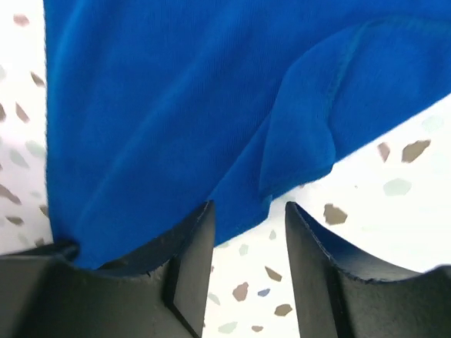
Q1. Fingertips to the blue towel @ x=195, y=92, what's the distance (millimetres)?
A1. 84 millimeters.

